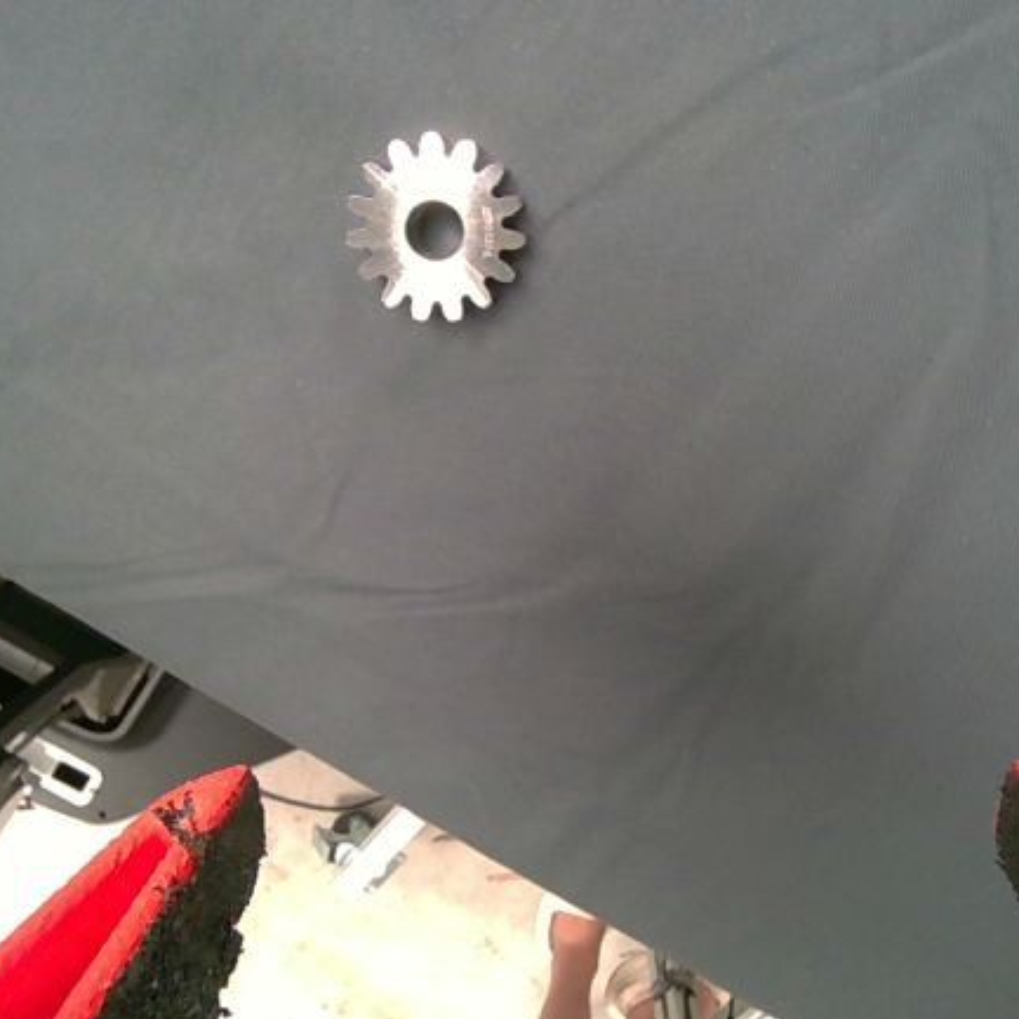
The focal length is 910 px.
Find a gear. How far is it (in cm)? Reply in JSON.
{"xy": [429, 177], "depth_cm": 26.2}
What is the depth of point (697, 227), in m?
0.273
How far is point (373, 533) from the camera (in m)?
0.316
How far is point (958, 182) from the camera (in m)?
0.268
